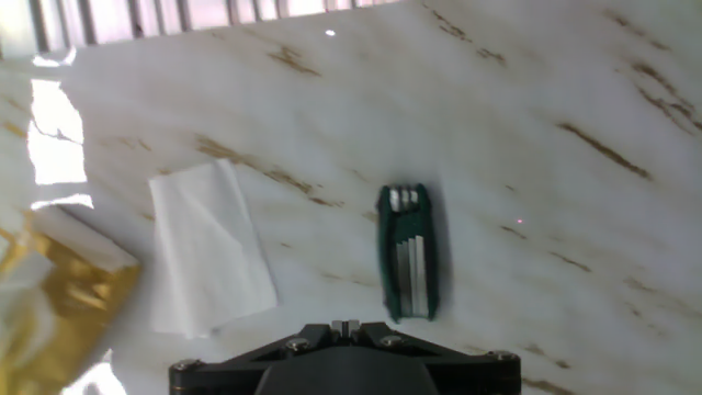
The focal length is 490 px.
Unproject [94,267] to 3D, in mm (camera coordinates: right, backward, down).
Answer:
(-196, -376, 56)

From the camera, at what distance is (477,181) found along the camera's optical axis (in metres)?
0.41

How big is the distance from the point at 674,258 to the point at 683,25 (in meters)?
0.19

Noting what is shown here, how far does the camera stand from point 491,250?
1.374ft

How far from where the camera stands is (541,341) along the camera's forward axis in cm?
42.4

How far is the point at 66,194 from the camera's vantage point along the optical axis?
1.359 feet

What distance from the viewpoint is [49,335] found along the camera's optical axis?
0.37 meters

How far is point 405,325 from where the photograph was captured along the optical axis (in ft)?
1.39

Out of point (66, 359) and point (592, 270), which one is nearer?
point (66, 359)

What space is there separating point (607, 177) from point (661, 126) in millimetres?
61

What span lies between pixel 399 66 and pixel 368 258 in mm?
162

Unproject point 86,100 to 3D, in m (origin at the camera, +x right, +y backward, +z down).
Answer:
(-0.221, -0.410, -0.076)

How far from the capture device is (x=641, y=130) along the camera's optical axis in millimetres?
413

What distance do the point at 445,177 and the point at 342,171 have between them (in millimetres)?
87

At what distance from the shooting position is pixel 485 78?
41.0cm

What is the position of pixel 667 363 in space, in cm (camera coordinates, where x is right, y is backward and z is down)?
(26.8, -42.4, 14.6)

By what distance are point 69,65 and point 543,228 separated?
41.5cm

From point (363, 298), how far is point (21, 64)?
0.34 meters

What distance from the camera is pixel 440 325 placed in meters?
0.42
